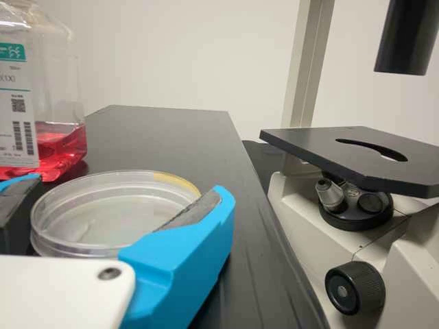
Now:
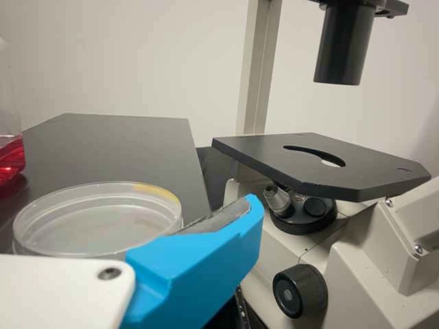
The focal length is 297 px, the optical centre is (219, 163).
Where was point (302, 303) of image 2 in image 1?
[358, 300]
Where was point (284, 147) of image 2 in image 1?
[336, 139]
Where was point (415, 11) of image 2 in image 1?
out of view
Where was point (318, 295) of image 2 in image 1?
[376, 294]
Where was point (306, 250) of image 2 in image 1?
[360, 247]
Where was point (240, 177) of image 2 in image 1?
[286, 170]
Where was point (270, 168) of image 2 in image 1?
[327, 161]
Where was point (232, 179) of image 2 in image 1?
[278, 173]
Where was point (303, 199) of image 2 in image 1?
[357, 194]
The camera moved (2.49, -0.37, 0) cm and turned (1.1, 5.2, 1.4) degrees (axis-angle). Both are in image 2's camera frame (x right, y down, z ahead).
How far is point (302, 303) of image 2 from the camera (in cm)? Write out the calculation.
Same point in image 1: (358, 300)
Lens distortion: small
With the camera's turn undone = (358, 300) rotated by (-1.1, -5.2, -1.4) degrees = (331, 299)
Shift in x = 331 - 302 = 29 px
Pixels from centre = 331 - 219 = 112 px
Depth = (focal length * move right - pixels from centre * move ahead) / shift = (297 * 2.49 - 112 * 0) / 29 = (739.53 - 0) / 29 = 739.53 / 29 = 25.5 cm
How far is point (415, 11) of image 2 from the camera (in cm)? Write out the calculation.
Same point in image 1: out of view, so can't triangulate
Depth by eye ~ 71.5 cm
